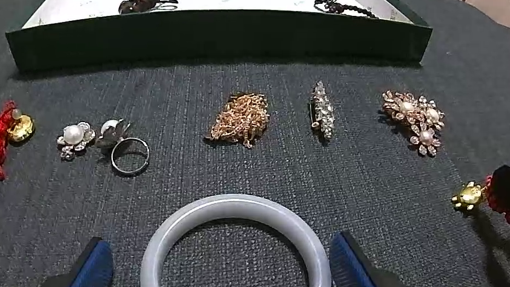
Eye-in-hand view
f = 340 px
With the gripper camera view in mind, would the gold charm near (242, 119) be wider than 53mm?
Answer: No.
Taking the pearl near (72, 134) as reference, does the gold charm lie to the right or left of it in the picture?
Answer: Right.
